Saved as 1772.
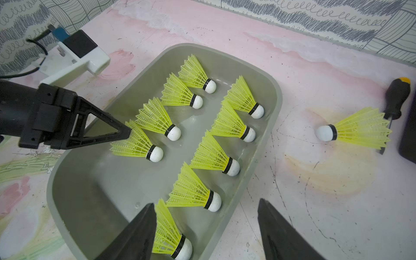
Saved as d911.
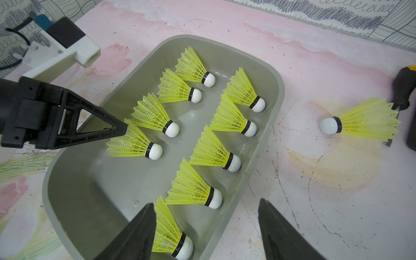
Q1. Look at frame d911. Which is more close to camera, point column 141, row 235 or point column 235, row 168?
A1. Point column 141, row 235.

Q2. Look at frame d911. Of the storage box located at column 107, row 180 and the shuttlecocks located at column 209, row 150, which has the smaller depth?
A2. The shuttlecocks.

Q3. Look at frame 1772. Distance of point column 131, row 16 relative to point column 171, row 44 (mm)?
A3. 216 millimeters.

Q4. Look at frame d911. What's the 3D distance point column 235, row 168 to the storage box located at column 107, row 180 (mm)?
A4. 224 millimeters.

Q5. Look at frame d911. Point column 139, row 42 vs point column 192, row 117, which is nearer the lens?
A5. Point column 192, row 117.

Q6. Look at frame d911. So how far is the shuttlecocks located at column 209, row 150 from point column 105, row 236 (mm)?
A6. 186 millimeters.

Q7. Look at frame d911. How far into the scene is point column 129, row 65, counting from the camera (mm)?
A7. 362 millimeters.

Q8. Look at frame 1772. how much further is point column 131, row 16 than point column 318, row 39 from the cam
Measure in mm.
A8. 110 millimeters.

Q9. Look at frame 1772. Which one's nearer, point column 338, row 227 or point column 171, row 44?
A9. Point column 338, row 227.

